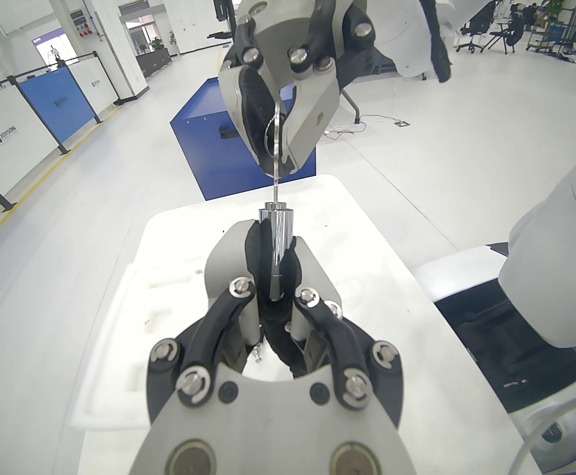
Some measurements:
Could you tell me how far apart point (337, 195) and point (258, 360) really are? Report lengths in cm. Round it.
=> 45 cm
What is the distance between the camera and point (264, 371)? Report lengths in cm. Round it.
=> 33 cm
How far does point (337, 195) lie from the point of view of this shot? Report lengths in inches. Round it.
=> 24 in
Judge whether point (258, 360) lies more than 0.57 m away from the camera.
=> no
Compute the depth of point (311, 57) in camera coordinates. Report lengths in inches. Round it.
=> 4 in
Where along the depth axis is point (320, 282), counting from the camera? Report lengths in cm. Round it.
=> 9 cm
